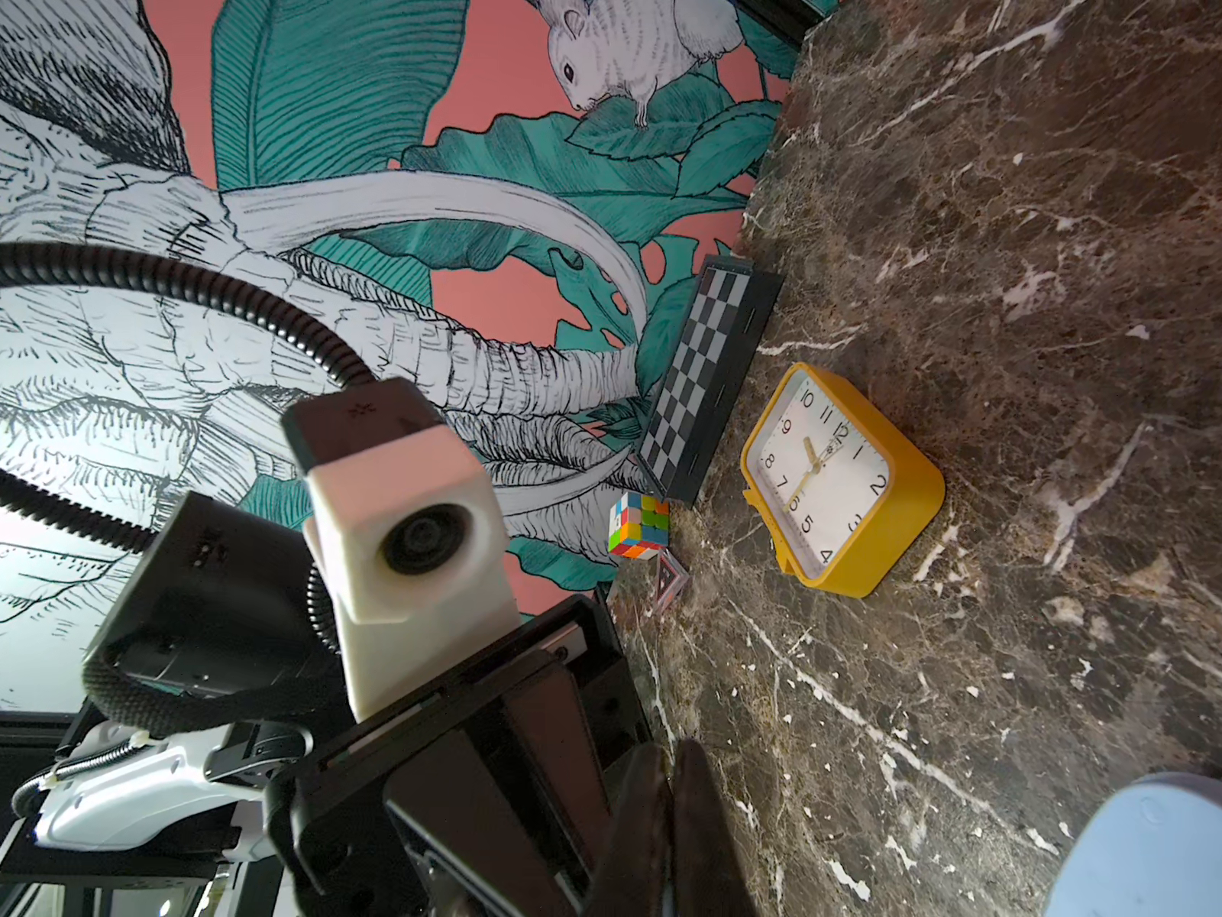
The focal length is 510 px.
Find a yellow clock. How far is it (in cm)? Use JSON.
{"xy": [845, 491], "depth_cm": 33.4}
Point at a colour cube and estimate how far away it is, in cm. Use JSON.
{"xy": [641, 513], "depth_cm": 59.9}
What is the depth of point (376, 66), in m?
0.51
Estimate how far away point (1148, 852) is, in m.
0.17
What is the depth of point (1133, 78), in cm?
25.7
